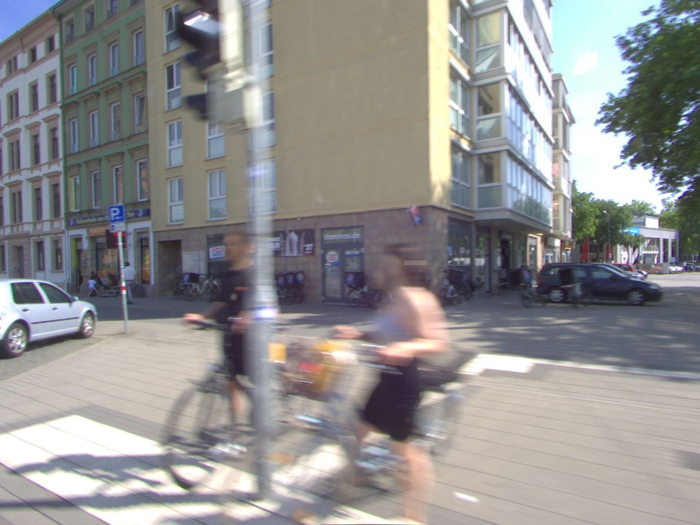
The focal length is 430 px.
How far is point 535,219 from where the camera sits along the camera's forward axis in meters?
21.6

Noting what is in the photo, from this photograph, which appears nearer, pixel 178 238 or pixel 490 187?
pixel 490 187

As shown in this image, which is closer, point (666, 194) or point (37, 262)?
point (666, 194)

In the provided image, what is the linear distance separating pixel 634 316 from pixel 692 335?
10.3ft

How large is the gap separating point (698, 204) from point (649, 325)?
14043 mm

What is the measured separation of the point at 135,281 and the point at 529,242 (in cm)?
2252

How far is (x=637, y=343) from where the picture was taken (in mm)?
7704

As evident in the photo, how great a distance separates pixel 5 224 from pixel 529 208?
3651 cm

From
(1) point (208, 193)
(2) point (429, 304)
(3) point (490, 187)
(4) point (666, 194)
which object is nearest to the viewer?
(2) point (429, 304)

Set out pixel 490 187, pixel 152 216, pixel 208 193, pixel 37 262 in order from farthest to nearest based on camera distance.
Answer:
pixel 37 262
pixel 152 216
pixel 208 193
pixel 490 187

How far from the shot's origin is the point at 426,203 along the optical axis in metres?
14.0

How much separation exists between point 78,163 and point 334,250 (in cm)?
1962

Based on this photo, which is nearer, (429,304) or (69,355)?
(429,304)

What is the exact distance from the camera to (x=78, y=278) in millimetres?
27818

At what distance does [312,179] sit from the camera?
54.7 feet

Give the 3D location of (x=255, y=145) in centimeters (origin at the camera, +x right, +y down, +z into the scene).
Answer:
(-60, -72, 278)

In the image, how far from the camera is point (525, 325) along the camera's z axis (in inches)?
393

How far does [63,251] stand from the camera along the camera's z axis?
28.3 meters

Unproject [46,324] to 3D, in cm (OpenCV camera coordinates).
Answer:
(-623, 124, 905)

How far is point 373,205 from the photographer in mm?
15149

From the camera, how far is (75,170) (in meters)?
27.3

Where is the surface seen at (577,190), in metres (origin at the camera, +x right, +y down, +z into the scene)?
(27.41, -8.30, 50.87)

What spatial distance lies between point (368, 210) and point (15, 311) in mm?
10213
